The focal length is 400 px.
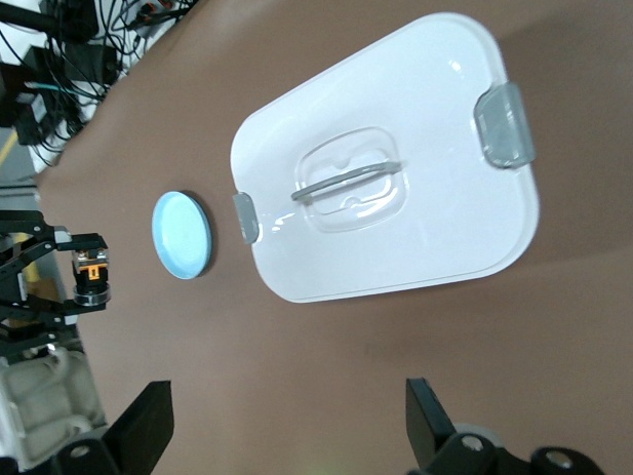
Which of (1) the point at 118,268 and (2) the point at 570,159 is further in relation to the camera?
(1) the point at 118,268

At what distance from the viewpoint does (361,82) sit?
1.291 feet

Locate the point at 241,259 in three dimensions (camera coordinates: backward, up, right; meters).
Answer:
(-0.762, -0.042, -0.144)

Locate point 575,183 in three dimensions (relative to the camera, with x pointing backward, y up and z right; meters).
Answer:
(-0.428, 0.059, 0.280)

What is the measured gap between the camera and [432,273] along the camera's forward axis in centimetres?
38.0

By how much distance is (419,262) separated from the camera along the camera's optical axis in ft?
1.270

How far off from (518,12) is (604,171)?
19.7 cm

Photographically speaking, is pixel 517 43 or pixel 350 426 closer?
pixel 517 43

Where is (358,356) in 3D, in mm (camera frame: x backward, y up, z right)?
(-633, -191, 67)

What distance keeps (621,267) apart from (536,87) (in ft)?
0.699

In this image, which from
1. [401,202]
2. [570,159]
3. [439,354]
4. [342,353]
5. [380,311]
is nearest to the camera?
[401,202]

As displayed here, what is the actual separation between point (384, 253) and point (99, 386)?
122.7 cm

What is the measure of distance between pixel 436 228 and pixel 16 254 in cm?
40.0

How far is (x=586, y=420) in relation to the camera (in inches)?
17.91

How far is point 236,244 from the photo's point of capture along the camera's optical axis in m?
0.764

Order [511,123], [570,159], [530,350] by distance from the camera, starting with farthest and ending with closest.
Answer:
[530,350]
[570,159]
[511,123]

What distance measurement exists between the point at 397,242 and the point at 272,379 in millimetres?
482

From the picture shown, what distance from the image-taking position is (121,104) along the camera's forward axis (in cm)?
92.6

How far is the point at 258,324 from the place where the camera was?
2.498 ft

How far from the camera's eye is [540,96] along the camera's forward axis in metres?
0.436

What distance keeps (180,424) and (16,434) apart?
970 mm

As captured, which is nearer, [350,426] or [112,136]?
[350,426]

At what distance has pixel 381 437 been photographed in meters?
0.631
